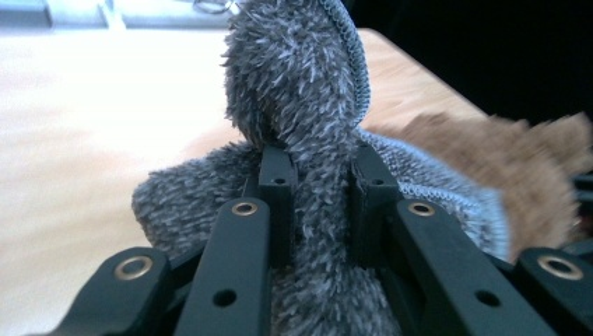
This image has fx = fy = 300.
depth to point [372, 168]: 0.09 m
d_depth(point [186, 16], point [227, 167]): 1.68 m
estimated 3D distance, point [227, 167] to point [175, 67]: 0.29 m
